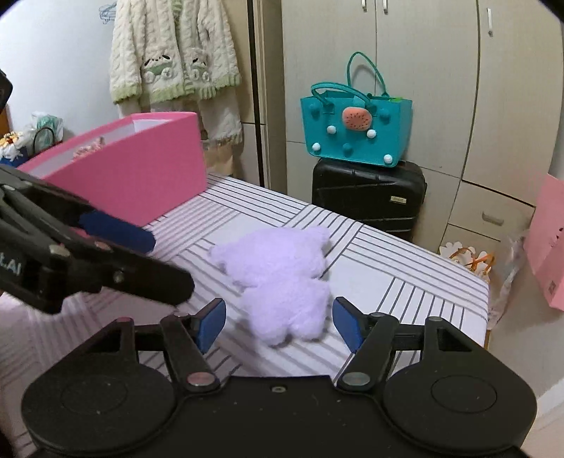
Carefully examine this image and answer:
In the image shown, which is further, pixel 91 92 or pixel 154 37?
pixel 91 92

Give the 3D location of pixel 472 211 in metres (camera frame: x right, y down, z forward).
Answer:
(0.723, -0.126, 0.776)

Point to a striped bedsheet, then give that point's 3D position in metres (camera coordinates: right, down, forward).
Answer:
[388,268], at (0.101, 0.021, 0.224)

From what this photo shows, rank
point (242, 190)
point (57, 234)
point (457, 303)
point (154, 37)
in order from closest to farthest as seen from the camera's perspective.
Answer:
point (57, 234) → point (457, 303) → point (242, 190) → point (154, 37)

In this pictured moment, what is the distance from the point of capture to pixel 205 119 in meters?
1.139

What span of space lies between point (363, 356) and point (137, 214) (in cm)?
28.7

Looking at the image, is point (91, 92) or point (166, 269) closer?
point (166, 269)

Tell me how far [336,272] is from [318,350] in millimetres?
78

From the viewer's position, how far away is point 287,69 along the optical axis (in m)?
0.831

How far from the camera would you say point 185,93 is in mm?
868

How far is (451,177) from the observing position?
29.94 inches

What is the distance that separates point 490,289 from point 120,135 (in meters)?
1.204

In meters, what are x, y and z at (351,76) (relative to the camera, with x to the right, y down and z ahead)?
(0.255, -0.580, 0.741)

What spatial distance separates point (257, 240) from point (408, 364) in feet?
0.469

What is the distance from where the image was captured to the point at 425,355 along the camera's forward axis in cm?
6.0

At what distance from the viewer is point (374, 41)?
62.7 cm

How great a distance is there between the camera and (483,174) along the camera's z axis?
26.78 inches

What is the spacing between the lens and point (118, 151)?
0.736 feet
